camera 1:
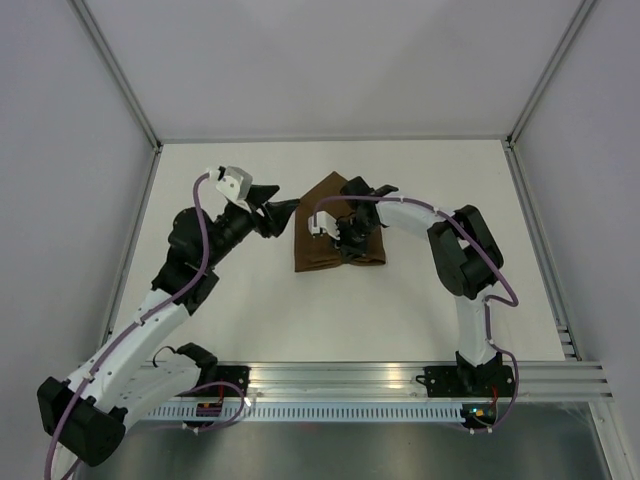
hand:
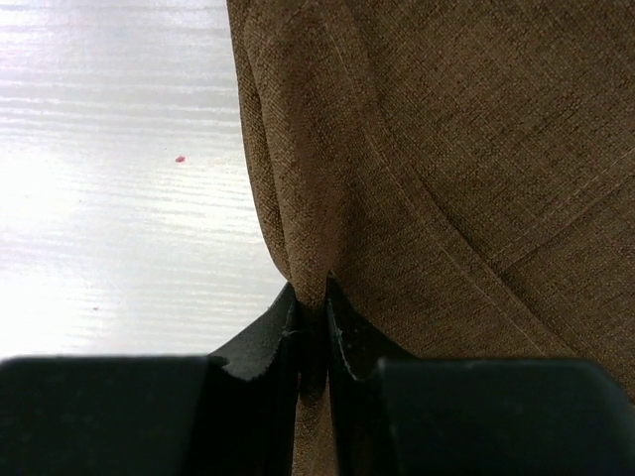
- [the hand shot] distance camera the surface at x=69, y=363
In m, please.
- 0.035 metres
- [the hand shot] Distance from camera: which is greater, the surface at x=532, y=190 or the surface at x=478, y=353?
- the surface at x=478, y=353
